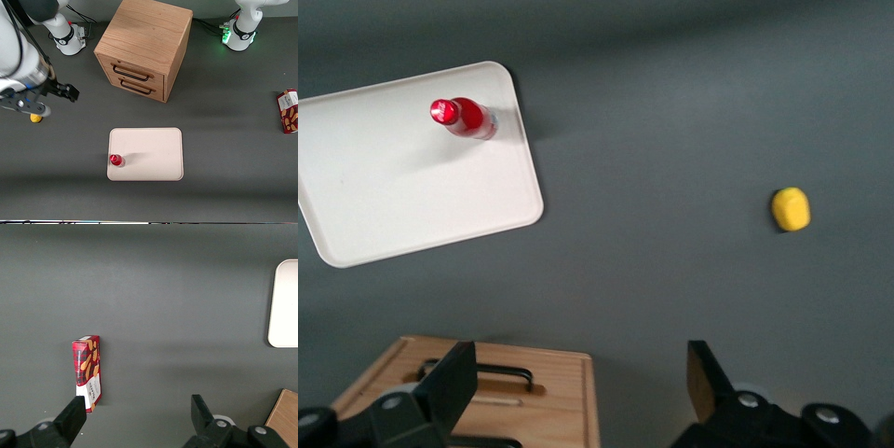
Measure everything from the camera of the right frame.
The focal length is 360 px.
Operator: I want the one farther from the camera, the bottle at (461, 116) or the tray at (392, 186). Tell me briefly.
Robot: The tray is further.
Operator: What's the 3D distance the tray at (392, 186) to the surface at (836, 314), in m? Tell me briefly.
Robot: 0.863 m
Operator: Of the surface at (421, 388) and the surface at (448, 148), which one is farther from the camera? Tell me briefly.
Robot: I'd go with the surface at (448, 148).
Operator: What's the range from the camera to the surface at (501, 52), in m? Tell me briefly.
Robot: 0.558 m from the camera.
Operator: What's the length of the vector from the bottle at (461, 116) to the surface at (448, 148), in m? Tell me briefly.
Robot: Best guess: 0.183 m.
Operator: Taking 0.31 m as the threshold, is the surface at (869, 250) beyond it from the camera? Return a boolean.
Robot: true
